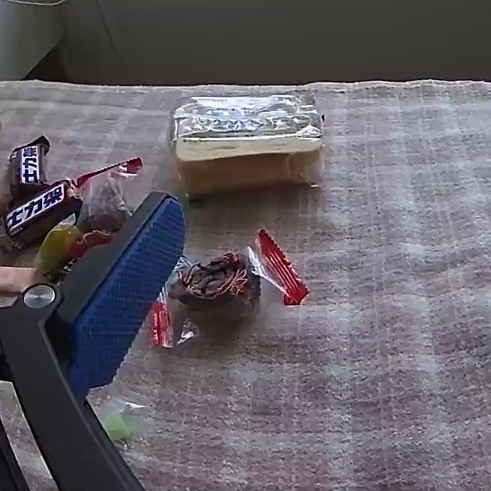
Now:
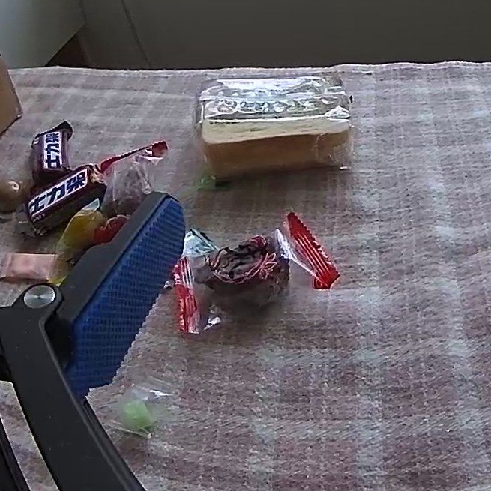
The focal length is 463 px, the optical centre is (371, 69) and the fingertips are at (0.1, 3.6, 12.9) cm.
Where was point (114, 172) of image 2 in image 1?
[90, 187]
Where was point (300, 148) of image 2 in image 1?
[273, 167]
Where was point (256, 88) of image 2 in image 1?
[230, 106]
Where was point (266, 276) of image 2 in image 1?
[237, 293]
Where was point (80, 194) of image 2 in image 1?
[57, 209]
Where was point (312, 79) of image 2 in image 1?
[284, 98]
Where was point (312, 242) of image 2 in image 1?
[283, 259]
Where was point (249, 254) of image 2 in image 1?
[221, 270]
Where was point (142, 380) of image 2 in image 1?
[118, 393]
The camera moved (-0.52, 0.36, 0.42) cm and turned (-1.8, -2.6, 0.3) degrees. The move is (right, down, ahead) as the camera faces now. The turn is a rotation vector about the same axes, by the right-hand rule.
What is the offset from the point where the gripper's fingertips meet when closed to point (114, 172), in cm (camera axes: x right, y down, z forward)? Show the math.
Same point in image 1: (90, 187)
Lens distortion: too large to triangulate
Depth: about 26.0 cm
Right of the camera: about -16.6 cm
Down from the camera: about 6.7 cm
From the fingertips = (right, down, depth) - fingertips = (-16.6, 6.7, 26.0) - (0.1, 3.6, 12.9) = (-16.7, 3.1, 13.1) cm
If I closed now, would that point be between the fingertips? no
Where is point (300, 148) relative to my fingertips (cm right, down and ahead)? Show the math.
Same point in image 1: (273, 167)
Lens distortion: small
Without the rotation = (273, 167) rotated by (1.8, 2.6, -0.3) degrees = (296, 152)
Shift in x = 296 - 300 = -4 px, too small to triangulate
Depth: about 30.0 cm
Right of the camera: about -4.7 cm
Down from the camera: about 5.3 cm
From the fingertips = (right, down, depth) - fingertips = (-4.7, 5.3, 30.0) - (0.1, 3.6, 12.9) = (-4.8, 1.7, 17.1) cm
If I closed now, would that point be between the fingertips? no
